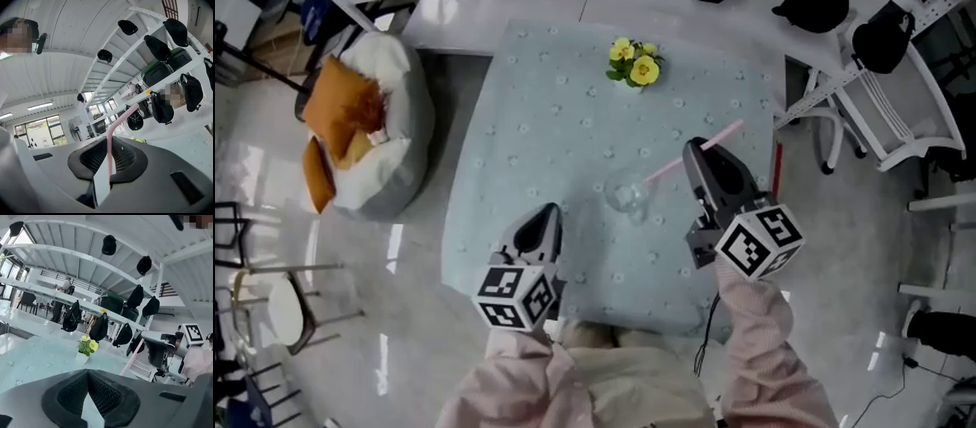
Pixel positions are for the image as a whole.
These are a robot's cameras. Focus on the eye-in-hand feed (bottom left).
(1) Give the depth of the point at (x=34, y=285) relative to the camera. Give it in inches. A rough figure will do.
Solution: 20 in
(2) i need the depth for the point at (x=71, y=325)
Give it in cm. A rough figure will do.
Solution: 61 cm
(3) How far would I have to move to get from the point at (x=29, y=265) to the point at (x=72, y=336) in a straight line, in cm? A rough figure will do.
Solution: 139 cm
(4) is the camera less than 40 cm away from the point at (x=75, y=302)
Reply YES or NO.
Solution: NO
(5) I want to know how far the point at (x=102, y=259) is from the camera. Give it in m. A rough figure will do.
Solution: 1.17 m
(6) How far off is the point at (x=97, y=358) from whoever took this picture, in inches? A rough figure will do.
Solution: 22 in
